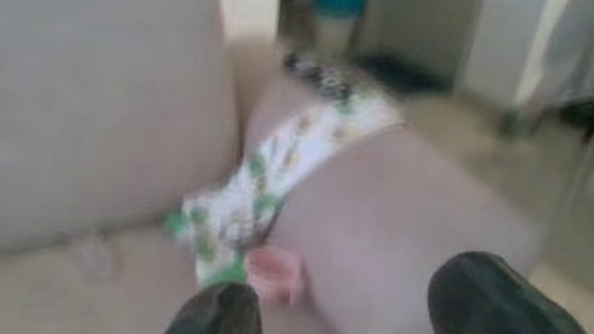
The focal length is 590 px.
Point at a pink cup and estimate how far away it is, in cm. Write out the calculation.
Pixel: (271, 267)
Edge pixels: (246, 275), (302, 275)
Span in pixels = 302 - 246 = 56 px
Real span ~ 7.4 cm
Depth = focal length * real span / span in pixels = 590 * 7.4 / 56 = 78.0 cm
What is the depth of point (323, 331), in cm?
75.3
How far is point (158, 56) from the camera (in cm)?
84.0
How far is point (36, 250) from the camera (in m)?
0.825
